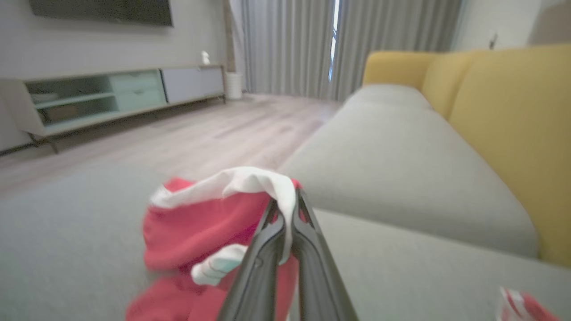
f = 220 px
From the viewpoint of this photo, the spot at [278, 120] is 2.284 metres away.
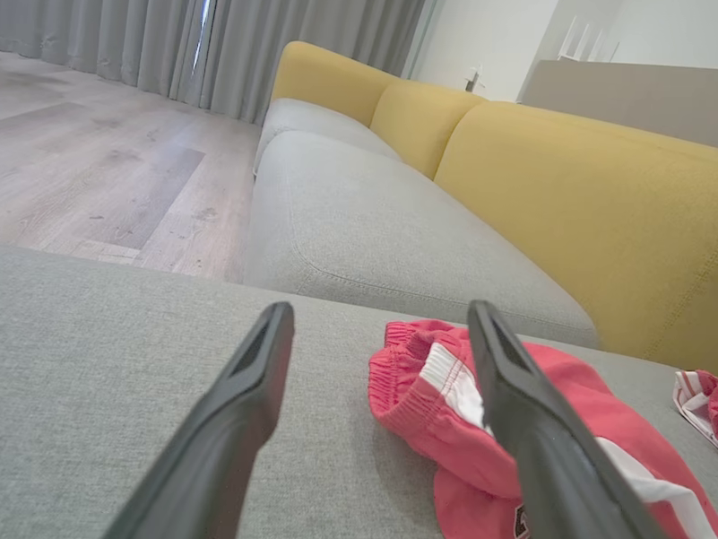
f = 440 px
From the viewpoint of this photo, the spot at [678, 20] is 1.434 metres away.
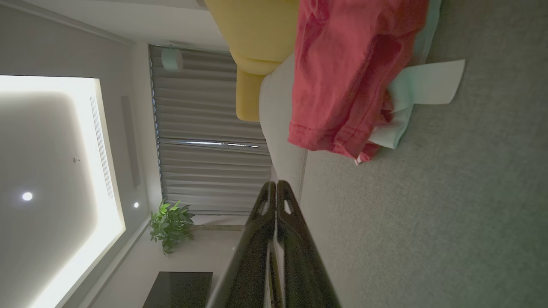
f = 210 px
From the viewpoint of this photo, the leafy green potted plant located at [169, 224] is 3.199 metres away.
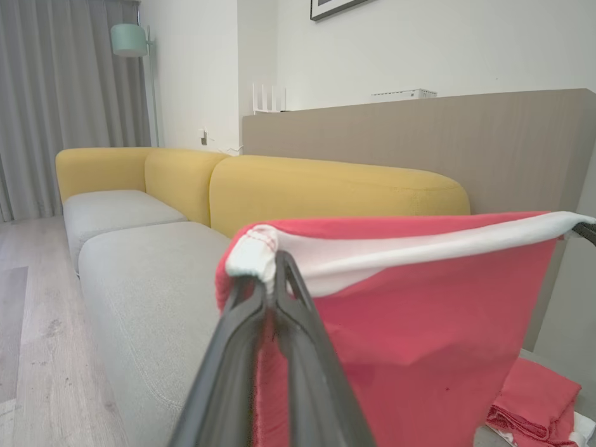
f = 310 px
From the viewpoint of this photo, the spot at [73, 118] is 2.721 metres away.
